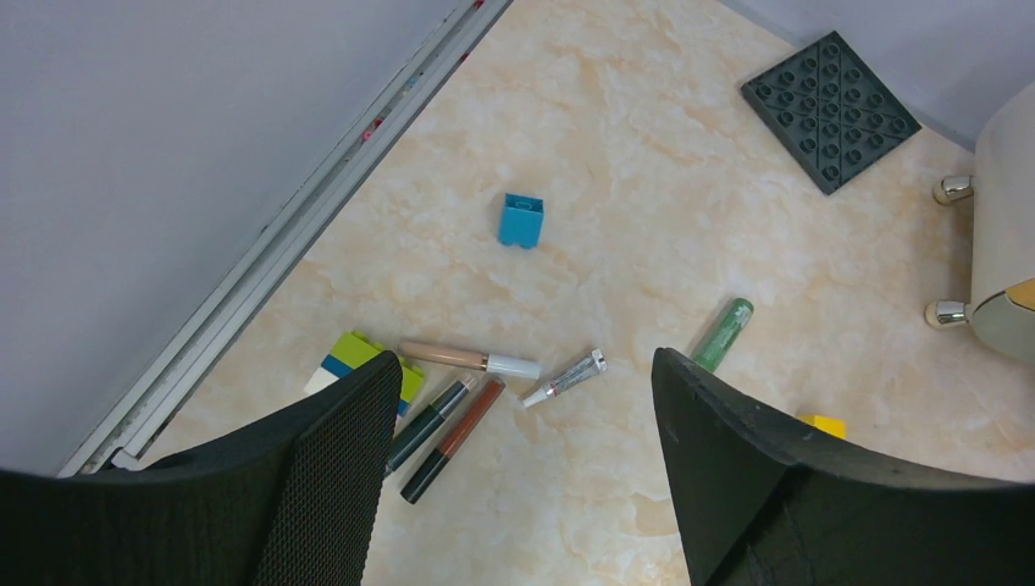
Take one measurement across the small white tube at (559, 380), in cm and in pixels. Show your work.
True size ≈ 6.9 cm
Edges: (523, 399), (604, 358)
Apparent size = √((604 - 523)² + (399 - 358)²) = 91 px
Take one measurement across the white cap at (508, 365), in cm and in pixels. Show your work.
True size ≈ 3.9 cm
Edges: (488, 362), (539, 372)
Apparent size = √((539 - 488)² + (372 - 362)²) = 52 px
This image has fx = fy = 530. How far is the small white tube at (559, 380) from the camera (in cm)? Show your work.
Distance from the camera = focal length × true size / apparent size = 530 × 6.9 / 91 = 40.2 cm
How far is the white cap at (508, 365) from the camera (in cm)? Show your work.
Distance from the camera = focal length × true size / apparent size = 530 × 3.9 / 52 = 39.8 cm
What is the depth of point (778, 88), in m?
0.492
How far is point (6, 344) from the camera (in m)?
0.284
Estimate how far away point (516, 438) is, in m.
0.386
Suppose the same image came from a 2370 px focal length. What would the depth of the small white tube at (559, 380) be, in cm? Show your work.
Distance from the camera = focal length × true size / apparent size = 2370 × 6.9 / 91 = 179.7 cm
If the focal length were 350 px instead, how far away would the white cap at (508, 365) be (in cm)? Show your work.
Distance from the camera = focal length × true size / apparent size = 350 × 3.9 / 52 = 26.2 cm
